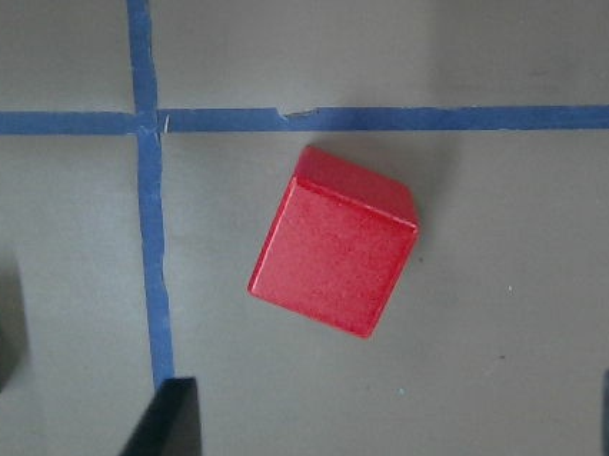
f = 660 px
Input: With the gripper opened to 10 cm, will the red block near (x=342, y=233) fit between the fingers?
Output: Yes.
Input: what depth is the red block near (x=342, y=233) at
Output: 235 mm.
